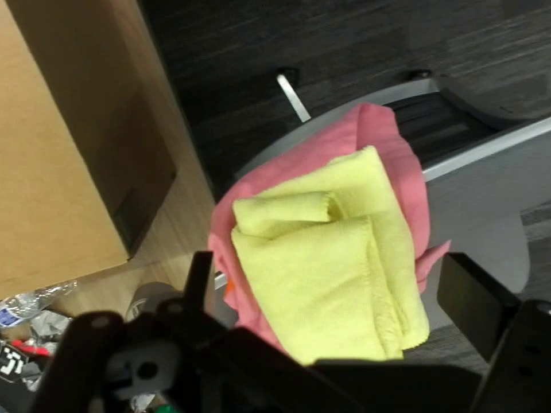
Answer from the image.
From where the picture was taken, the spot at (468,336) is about 14.4cm away.
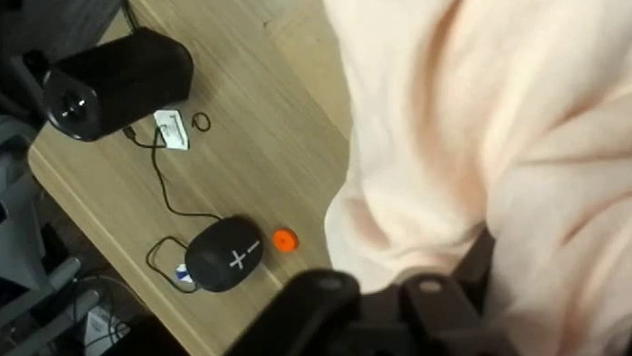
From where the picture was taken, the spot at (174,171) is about 111.8cm away.
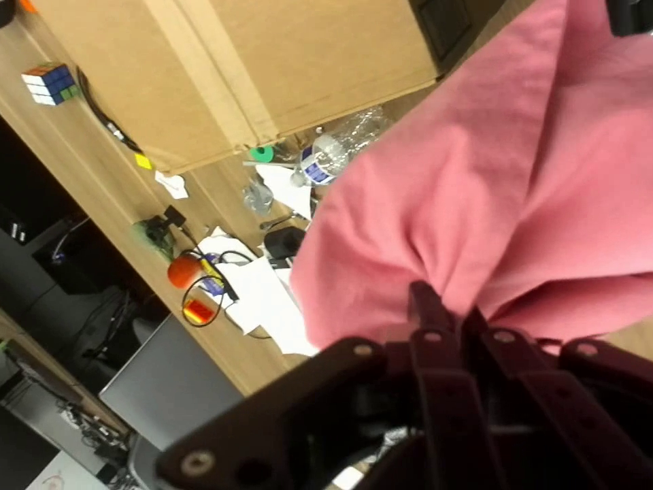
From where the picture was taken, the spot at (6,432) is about 255.8cm away.
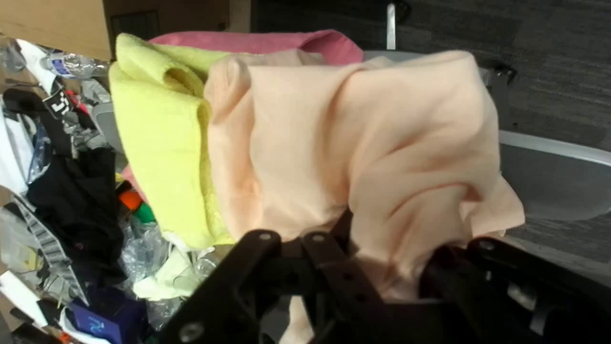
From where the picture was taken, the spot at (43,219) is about 82.4cm away.
